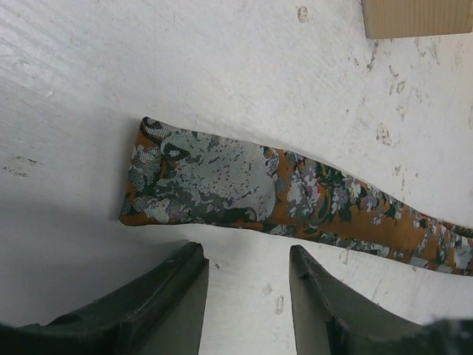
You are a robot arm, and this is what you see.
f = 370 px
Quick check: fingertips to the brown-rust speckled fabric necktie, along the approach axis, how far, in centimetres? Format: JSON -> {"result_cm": 1.6}
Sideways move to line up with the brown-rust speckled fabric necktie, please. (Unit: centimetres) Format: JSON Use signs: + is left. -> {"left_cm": 1.4}
